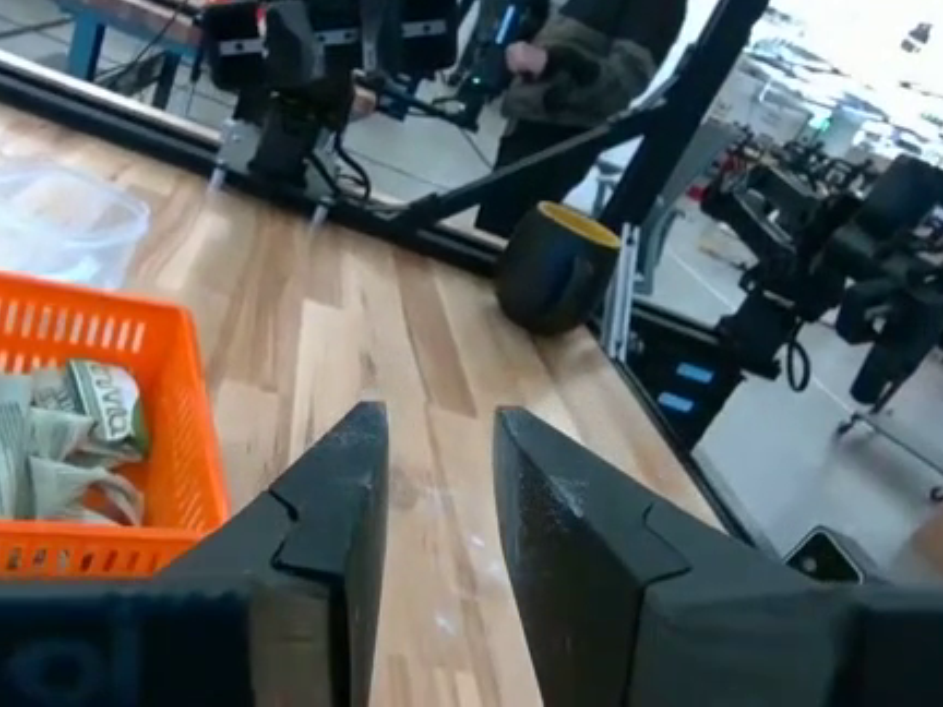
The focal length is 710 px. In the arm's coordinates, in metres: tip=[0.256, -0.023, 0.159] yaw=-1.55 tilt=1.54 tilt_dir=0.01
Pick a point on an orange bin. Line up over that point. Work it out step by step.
Orange bin: at (46, 324)
Spot straight below the gripper: below the image
Gap right in the image ≈ -0.130 m
Gap up in the image ≈ 0.201 m
Image right, in the arm's axes = (cos(yaw), sin(yaw)) = (cos(-1.55), sin(-1.55)) = (0.021, -1.000)
Image up, in the arm's axes = (-sin(yaw), cos(yaw)) = (1.000, 0.021)
Move = gap right × image right + gap up × image up = -0.130 × (0.021, -1.000) + 0.201 × (1.000, 0.021) = (0.198, 0.134) m
Target = tip + move = (0.256, -0.023) + (0.198, 0.134) = (0.454, 0.111) m
Length of the move = √(0.198² + 0.134²) = 0.239 m
Lined up before the move (within 0.02 m)? 0.239 ≥ 0.02, so no
